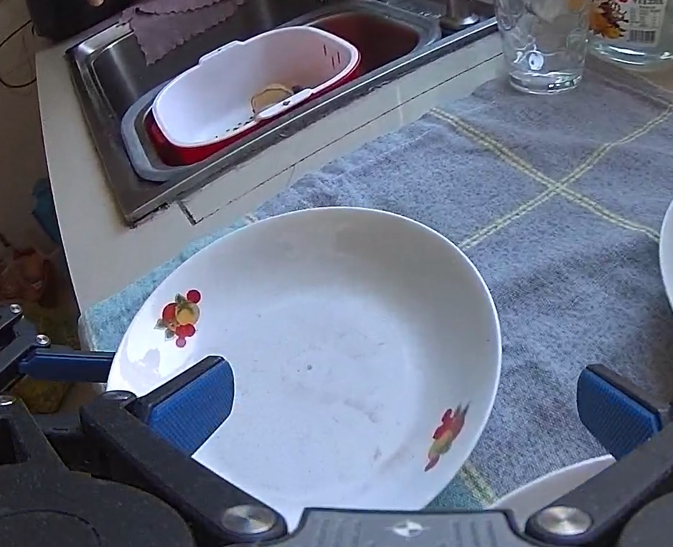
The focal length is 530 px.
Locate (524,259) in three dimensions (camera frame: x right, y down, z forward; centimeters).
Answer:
(9.7, -0.7, 26.4)

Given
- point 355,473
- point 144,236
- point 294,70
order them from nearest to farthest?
point 355,473 → point 144,236 → point 294,70

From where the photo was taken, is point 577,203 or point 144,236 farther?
point 144,236

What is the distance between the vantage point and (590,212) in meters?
0.277

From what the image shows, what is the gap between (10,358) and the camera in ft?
0.732

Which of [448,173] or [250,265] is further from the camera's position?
[448,173]

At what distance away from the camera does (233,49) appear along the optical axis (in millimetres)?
578

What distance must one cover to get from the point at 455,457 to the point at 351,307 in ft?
0.353

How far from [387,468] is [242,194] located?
0.231 meters

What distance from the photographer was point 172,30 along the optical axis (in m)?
0.865

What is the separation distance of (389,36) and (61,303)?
4.778ft

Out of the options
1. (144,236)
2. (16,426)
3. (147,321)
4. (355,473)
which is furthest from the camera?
(144,236)

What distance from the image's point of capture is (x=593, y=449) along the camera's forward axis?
0.192 m

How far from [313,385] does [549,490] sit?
119 mm

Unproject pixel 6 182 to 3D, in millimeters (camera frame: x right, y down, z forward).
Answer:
(-1158, -289, 1577)

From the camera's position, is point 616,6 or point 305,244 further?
point 616,6

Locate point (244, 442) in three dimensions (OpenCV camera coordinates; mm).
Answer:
(-43, 77, 233)

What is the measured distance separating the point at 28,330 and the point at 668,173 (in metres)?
0.380

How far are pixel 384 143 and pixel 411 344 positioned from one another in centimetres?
17.0

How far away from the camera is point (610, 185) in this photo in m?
0.289

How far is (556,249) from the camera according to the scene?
0.263 m

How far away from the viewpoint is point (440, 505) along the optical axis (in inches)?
7.65

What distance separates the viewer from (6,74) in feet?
4.499
